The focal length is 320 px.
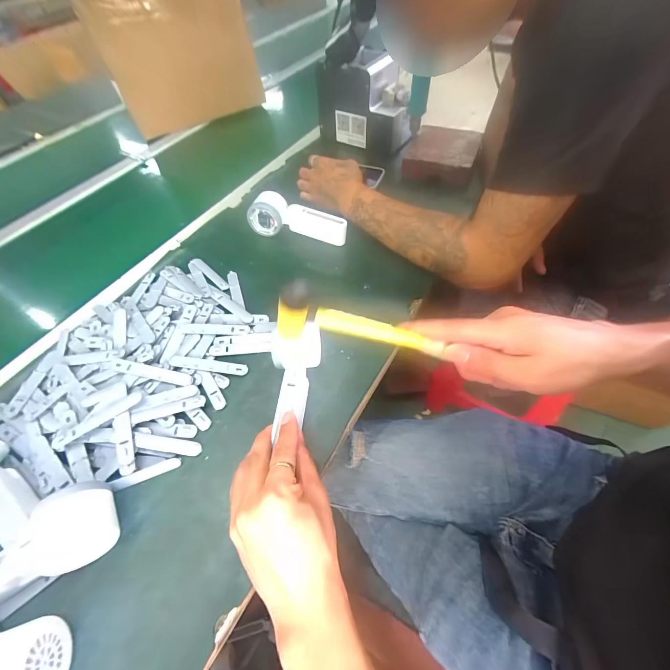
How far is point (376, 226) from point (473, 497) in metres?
0.400

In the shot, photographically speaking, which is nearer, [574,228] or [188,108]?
[574,228]

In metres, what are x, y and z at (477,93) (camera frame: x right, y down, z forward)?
(0.318, -0.542, 0.713)

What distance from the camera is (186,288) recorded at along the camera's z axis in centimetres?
48.1

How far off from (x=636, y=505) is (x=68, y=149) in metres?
1.357

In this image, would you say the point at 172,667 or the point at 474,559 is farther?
the point at 474,559

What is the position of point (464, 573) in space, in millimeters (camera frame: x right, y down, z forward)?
(145, 267, 356)

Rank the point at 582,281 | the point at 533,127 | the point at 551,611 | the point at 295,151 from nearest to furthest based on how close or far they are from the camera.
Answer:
the point at 551,611, the point at 533,127, the point at 582,281, the point at 295,151

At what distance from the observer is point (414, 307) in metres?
0.451

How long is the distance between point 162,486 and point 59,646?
12.5 centimetres

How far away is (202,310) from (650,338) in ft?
1.626

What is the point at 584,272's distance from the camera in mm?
525

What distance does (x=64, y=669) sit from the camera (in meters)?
0.247

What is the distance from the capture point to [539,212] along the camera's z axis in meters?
0.366

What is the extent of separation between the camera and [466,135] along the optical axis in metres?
0.691

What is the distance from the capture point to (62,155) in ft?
2.906

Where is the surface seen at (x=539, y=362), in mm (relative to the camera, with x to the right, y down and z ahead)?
(155, 21, 242)

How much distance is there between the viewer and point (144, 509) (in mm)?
321

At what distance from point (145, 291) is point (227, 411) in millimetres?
249

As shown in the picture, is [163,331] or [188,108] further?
[188,108]

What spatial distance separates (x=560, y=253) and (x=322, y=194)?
0.406 m

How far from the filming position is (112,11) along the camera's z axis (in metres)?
0.651

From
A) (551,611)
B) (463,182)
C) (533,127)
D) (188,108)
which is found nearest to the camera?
(551,611)
